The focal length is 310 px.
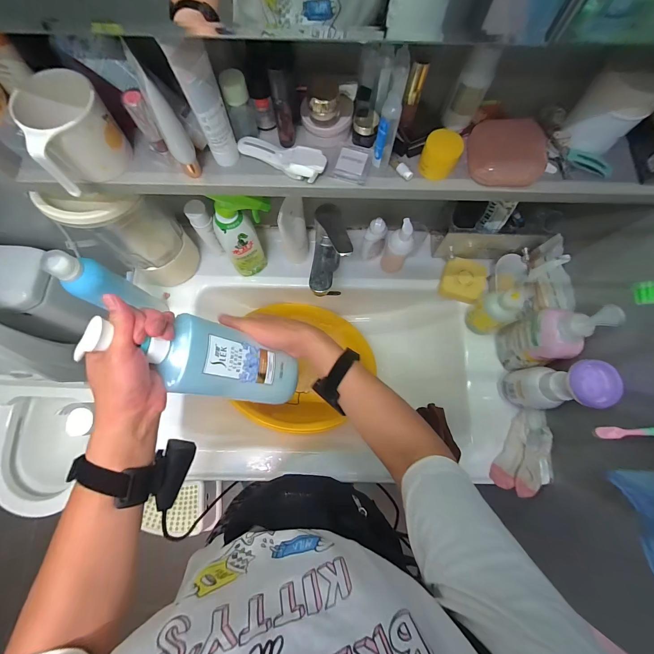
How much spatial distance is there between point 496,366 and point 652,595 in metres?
0.346

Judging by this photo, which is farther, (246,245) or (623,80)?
(246,245)

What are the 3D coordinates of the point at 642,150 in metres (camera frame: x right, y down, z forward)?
(0.354, -0.198, 0.348)

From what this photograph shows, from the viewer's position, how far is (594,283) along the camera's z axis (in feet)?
1.557

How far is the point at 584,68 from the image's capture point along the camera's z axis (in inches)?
13.24

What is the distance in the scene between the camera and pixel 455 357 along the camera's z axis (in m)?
0.640

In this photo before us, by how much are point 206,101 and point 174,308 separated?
0.462 m

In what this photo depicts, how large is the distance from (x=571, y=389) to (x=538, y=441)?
0.581 feet

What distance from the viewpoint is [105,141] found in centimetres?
31.6

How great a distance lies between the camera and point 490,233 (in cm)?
55.8

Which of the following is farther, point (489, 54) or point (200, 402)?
point (200, 402)

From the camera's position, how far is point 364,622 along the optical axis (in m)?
0.217

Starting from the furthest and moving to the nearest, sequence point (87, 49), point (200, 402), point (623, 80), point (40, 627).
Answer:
1. point (200, 402)
2. point (623, 80)
3. point (87, 49)
4. point (40, 627)

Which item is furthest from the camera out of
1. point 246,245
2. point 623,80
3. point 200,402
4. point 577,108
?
point 200,402

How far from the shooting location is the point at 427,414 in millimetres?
599

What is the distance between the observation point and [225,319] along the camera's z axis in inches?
16.75

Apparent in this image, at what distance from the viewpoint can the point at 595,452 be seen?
479 mm

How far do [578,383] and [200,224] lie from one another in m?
0.649

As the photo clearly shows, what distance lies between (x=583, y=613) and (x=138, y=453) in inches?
26.48

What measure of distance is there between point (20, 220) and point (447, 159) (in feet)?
2.986

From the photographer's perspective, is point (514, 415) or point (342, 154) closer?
point (342, 154)

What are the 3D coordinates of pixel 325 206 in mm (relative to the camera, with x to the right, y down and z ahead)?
(-3, -198, 512)

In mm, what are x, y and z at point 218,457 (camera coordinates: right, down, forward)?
(-200, 242, 575)
